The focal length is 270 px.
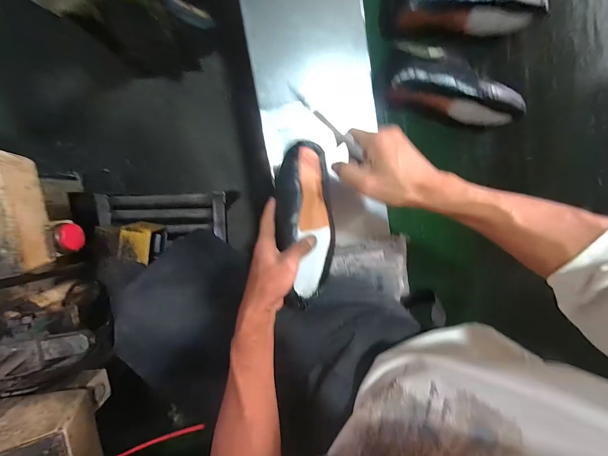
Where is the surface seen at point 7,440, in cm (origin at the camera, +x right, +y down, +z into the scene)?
(-55.6, 39.9, 50.0)

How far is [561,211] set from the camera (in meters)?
0.267

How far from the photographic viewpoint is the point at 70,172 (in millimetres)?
1126

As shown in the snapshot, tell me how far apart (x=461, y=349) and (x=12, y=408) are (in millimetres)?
915

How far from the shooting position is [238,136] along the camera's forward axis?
4.011 ft

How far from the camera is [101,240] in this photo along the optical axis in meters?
0.918

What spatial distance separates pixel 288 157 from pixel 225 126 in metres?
0.912

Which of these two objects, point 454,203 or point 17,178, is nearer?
point 454,203

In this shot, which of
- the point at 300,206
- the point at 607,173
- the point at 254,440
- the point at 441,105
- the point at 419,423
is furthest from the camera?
the point at 607,173

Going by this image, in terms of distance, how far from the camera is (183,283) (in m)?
0.501

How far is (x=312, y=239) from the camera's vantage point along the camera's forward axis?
0.399 meters

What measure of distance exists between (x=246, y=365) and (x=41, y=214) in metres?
0.574

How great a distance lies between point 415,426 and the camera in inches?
10.23

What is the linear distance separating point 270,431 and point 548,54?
0.830 metres

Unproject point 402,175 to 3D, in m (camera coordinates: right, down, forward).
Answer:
(0.110, -0.059, 0.299)

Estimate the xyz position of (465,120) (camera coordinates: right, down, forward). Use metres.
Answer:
(0.313, -0.208, 0.514)

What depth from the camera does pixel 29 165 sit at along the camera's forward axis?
0.560m

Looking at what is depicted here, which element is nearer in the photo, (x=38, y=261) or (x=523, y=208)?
(x=523, y=208)

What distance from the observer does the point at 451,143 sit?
56.9cm

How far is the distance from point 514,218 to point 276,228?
29.7 cm

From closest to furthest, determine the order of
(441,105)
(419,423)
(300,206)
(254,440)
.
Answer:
(419,423) → (254,440) → (300,206) → (441,105)

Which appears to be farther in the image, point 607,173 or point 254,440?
point 607,173

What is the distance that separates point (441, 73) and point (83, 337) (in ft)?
2.743
